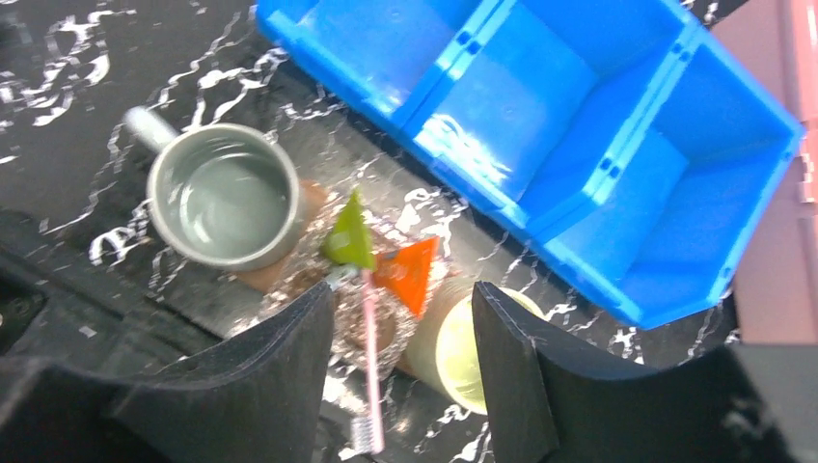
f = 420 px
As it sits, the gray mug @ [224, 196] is 11.5 cm tall.
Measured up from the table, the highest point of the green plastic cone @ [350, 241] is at 17.1 cm.
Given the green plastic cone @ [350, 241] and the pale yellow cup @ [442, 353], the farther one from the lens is the pale yellow cup.
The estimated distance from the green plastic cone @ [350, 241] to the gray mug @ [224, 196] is 15.0 cm.
